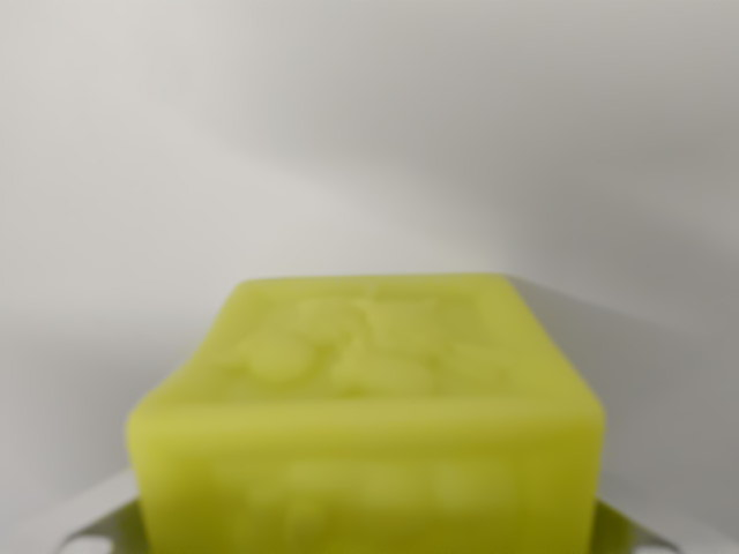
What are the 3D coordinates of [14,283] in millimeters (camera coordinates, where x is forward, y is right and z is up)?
(116, -72, -1)

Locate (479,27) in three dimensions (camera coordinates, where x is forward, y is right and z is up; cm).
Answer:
(10.1, 1.7, 4.3)

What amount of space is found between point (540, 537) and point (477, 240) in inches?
2.14

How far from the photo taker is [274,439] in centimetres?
6.9

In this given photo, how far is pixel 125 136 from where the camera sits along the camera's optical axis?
10.8 cm

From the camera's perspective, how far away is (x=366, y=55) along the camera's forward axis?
103 millimetres

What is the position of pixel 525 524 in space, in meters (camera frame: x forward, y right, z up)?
(0.075, 0.019, -0.031)

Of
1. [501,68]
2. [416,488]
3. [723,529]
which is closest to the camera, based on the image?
[416,488]

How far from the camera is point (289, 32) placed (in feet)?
0.336

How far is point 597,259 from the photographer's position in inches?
4.41

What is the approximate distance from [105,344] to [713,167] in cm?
12.1

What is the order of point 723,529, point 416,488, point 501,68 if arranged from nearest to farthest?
point 416,488, point 501,68, point 723,529

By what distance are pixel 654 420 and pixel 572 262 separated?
0.038 meters

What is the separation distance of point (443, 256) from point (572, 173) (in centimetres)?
2.8

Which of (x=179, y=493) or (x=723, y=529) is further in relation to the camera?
(x=723, y=529)

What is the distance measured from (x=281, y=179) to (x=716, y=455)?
0.105m

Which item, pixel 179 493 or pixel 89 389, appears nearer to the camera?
pixel 179 493

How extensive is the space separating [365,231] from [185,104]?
40 mm

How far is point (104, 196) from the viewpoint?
4.39 inches

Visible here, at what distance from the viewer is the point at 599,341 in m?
0.116

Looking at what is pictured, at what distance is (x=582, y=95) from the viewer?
10.4cm

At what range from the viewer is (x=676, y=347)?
0.381ft
